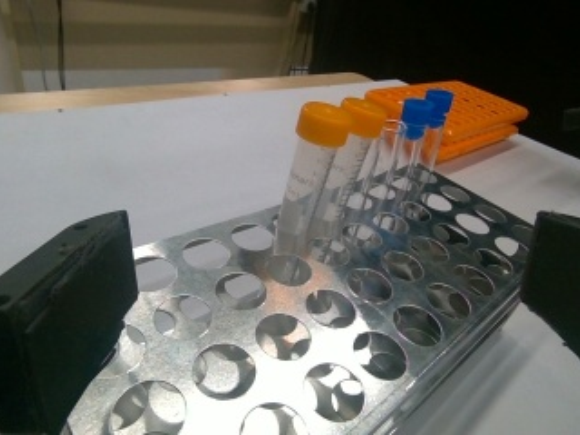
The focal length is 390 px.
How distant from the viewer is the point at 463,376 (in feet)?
0.743

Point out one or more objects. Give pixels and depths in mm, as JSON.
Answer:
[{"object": "rack", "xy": [408, 318], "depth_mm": 155}, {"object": "orange-capped tubes", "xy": [310, 182], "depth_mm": 166}]

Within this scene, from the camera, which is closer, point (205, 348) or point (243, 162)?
point (205, 348)

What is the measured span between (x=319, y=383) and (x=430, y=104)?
16.3cm

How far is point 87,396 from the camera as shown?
0.346 feet

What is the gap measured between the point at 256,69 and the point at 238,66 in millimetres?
108

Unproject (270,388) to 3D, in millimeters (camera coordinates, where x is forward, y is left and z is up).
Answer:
(116, 6, -51)

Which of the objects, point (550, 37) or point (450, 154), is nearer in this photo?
point (450, 154)

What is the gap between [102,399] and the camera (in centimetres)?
10.5

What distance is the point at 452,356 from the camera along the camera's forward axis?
0.146 m

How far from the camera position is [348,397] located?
0.120 m

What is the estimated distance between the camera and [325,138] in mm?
154

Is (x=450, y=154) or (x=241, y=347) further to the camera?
(x=450, y=154)

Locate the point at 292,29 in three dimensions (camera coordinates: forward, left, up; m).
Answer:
(1.859, -0.012, 0.889)

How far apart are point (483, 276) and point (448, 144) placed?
303 millimetres

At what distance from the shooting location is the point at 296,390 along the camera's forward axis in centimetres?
11.8

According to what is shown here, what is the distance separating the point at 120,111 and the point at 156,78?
4.489 feet

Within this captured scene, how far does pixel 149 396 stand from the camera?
108mm
